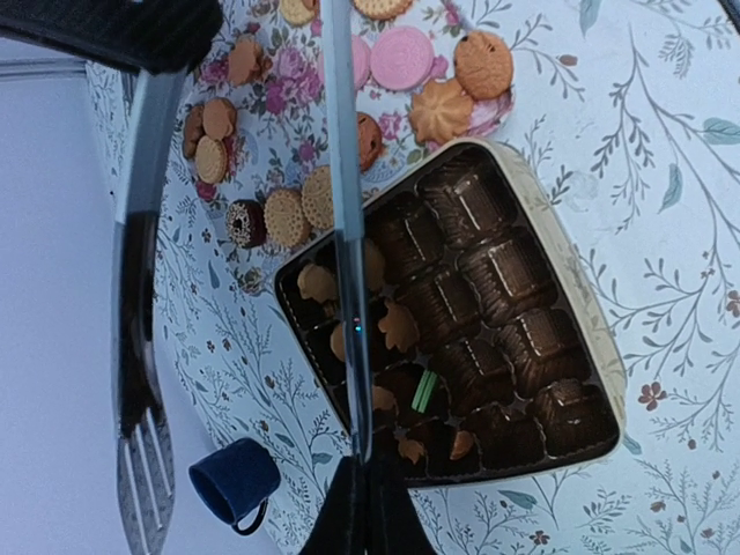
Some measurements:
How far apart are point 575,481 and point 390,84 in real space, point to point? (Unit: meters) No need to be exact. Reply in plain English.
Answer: Looks like 0.30 m.
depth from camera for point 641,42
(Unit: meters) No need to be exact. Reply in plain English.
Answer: Depth: 0.15 m.
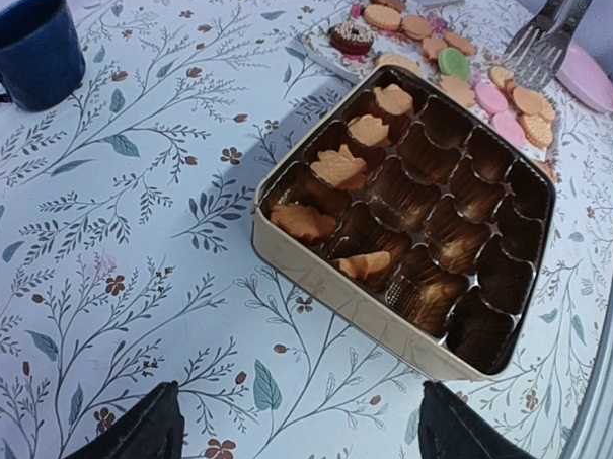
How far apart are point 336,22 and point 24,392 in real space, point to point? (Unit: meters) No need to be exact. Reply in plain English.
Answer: Looks like 0.45 m.
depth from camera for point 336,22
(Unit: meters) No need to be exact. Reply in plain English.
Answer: Depth: 0.34 m.
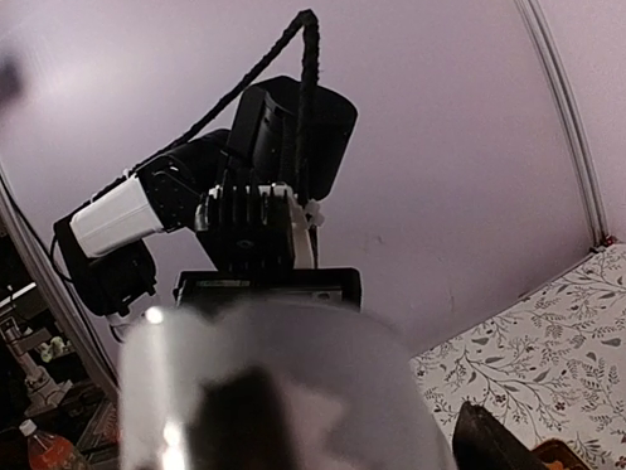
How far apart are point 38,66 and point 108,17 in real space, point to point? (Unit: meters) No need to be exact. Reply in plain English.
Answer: Looks like 0.16 m.
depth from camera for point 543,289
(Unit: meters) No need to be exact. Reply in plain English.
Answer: Depth: 0.70 m.
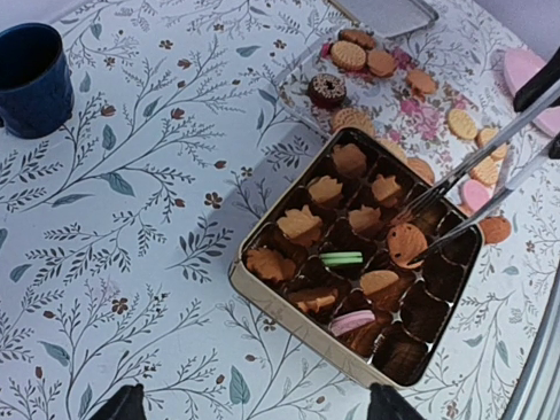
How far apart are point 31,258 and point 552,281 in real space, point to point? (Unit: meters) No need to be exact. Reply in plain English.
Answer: Looks like 0.59 m.
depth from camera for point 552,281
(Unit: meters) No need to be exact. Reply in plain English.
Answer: Depth: 0.42 m.
